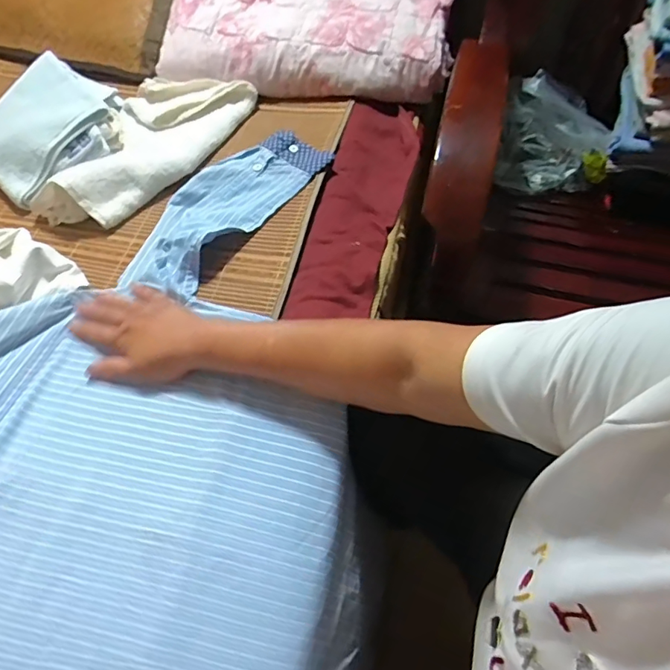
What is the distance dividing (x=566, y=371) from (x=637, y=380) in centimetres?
4.3

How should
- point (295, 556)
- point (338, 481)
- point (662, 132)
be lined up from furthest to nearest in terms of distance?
point (662, 132), point (338, 481), point (295, 556)

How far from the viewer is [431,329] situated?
16.79 inches

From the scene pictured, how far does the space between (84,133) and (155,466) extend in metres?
0.487

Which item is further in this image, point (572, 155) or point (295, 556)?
point (572, 155)

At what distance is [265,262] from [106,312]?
0.192 metres

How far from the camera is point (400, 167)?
2.301ft

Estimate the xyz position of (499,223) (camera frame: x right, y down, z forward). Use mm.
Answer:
(276, -187, 832)

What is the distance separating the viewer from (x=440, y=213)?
1.841ft

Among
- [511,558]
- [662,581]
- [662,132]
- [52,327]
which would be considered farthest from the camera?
[662,132]

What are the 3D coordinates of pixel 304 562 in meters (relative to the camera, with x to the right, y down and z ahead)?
(-0.027, 0.202, 0.440)

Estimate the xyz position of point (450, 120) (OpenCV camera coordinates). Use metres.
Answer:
(0.142, -0.263, 0.606)

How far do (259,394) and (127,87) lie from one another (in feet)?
2.037

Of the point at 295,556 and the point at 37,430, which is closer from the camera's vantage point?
the point at 295,556

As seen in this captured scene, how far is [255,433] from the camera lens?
49.1cm

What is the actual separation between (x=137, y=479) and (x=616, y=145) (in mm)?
863

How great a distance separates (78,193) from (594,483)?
654mm

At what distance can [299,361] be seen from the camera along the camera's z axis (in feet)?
1.527

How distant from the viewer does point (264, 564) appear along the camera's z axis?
42.9 centimetres

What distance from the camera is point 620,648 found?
0.265m

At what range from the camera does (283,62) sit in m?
0.757

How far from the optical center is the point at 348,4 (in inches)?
30.58

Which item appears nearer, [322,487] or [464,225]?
[322,487]
